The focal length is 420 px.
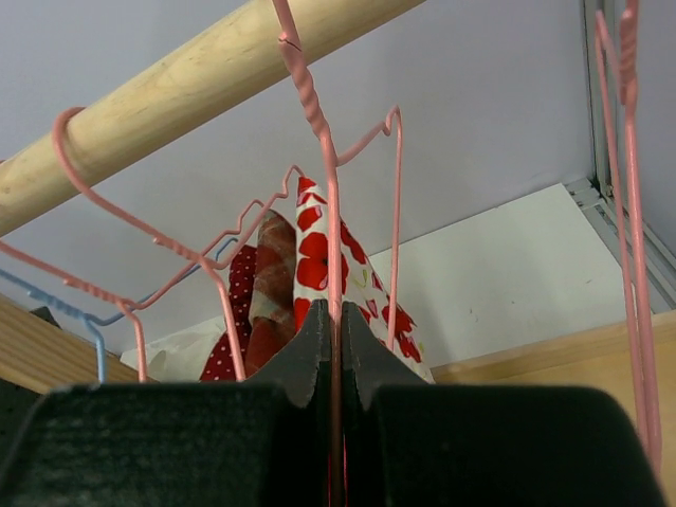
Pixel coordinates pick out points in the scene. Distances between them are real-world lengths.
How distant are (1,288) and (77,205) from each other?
1.053 ft

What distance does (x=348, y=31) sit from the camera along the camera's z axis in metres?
0.142

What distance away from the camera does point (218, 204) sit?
74.4 centimetres

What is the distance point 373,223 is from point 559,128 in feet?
1.151

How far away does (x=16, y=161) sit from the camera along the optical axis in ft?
0.614

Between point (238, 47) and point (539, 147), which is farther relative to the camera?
point (539, 147)

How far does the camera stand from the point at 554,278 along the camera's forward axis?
2.100ft

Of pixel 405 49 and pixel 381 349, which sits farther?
pixel 405 49

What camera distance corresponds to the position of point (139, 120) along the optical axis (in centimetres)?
16.5

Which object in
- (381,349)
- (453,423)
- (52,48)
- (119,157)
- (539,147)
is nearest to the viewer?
(453,423)

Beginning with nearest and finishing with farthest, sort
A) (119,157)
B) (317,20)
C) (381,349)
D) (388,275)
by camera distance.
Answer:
(381,349) < (317,20) < (119,157) < (388,275)

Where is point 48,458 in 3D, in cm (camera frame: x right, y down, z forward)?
(-2.1, 1.5, 3.0)

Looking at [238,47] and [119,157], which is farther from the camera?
[119,157]

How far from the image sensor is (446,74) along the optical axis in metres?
0.601

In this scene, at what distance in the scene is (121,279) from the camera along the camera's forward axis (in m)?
0.871

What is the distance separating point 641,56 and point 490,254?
13.61 inches

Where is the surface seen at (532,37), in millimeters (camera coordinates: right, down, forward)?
(271, -300, 570)

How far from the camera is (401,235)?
82.5 centimetres

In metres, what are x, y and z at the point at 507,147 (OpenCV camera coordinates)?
(0.284, -0.178, 0.692)

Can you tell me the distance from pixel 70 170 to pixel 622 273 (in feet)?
2.196

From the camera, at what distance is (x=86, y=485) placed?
0.096 ft

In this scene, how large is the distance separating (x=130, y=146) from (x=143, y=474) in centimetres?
17.3

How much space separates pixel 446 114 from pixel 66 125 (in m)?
0.573
